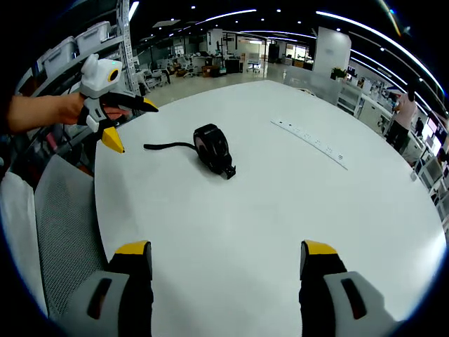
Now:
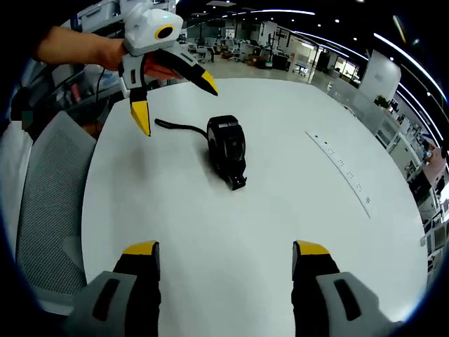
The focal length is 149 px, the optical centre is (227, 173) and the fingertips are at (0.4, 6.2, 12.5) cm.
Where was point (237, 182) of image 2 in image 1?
[229, 172]
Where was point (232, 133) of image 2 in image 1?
[216, 134]
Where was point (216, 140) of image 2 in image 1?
[205, 144]
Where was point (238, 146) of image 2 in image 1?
[223, 143]
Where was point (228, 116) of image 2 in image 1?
[209, 125]
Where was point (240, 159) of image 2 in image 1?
[226, 154]
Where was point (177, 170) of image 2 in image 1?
[178, 178]
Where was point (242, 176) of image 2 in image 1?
[231, 166]
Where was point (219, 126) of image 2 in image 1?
[204, 133]
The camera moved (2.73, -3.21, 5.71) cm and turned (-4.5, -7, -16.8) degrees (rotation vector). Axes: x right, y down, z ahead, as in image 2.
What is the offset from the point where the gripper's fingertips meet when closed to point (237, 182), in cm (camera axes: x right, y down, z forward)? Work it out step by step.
Match in image 1: (229, 172)
Lens distortion: small
Corrected for the turn = (229, 172) rotated by (4.5, 7, 16.8) degrees = (249, 164)
Parallax in y = 164 - 182 = -18 px
Pixels from centre = 164 - 173 = -9 px
Depth = (focal length × move down - pixels from centre × move ahead) / parallax = (149 × (-3.21) - (-9) × 5.71) / (-18) = (-478.29 - (-51.39)) / (-18) = -426.9 / (-18) = 23.7 cm
Right of the camera = (x - centre x) × depth / focal length = (237 - 227) × 23.7 / 149 = 1.6 cm
Down from the camera = (y - centre y) × depth / focal length = (182 - 173) × 23.7 / 149 = 1.4 cm
Offset = (right, down, depth) - fingertips = (1.6, 1.4, 23.7) - (0.4, 6.2, 12.5) = (1.2, -4.8, 11.2) cm
Would closing now pinch that exact spot? no
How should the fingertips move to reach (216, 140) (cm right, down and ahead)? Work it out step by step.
Match in image 1: (205, 144)
Lens distortion: small
Corrected for the turn = (205, 144) rotated by (4.5, 7, 16.8) degrees = (234, 129)
Parallax in x = 234 - 216 = 18 px
Pixels from centre = 234 - 227 = 7 px
Depth = (focal length × move right - pixels from centre × move ahead) / parallax = (149 × 2.73 - 7 × 5.71) / 18 = (406.77 - 39.97) / 18 = 366.8 / 18 = 20.4 cm
Right of the camera ≈ -1.5 cm
Down from the camera ≈ -4.7 cm
Offset = (right, down, depth) - fingertips = (-1.5, -4.7, 20.4) - (0.4, 6.2, 12.5) = (-1.9, -10.9, 7.9) cm
Would closing now pinch that exact spot? no
